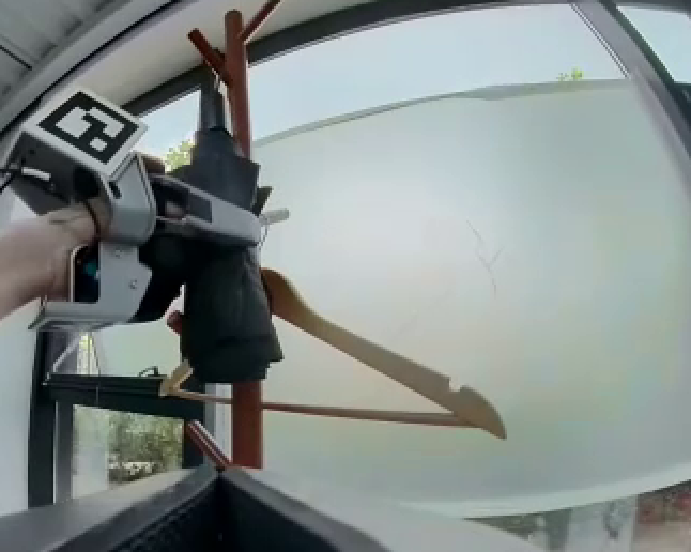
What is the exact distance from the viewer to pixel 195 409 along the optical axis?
80.5 centimetres

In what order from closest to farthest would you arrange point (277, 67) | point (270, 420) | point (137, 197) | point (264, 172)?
point (137, 197) → point (270, 420) → point (264, 172) → point (277, 67)

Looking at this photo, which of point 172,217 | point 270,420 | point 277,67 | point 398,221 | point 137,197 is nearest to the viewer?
point 137,197

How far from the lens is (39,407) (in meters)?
0.886

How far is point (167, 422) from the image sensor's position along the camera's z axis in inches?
35.08

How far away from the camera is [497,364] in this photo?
82.9 cm

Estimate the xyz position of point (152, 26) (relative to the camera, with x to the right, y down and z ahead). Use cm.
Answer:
(-70.7, -111.0, 105.0)

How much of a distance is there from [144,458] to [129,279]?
1163 millimetres

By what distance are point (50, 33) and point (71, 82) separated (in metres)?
0.378

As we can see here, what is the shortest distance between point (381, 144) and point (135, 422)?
1.304 meters

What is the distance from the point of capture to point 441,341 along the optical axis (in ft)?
2.842

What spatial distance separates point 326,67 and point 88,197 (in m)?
1.338

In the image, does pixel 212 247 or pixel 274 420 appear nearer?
pixel 212 247

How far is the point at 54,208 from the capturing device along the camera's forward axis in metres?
0.154

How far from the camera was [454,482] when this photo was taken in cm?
75.7

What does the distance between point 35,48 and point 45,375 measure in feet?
5.954

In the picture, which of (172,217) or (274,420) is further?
(274,420)

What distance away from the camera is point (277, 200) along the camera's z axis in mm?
1071

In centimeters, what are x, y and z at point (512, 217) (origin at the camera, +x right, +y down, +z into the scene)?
(46.4, -16.2, 92.6)

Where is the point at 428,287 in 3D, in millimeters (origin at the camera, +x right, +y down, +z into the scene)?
(223, 29, 911)

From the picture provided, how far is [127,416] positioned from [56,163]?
1197mm

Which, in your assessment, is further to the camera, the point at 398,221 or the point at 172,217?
the point at 398,221

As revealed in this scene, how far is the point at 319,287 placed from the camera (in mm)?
961
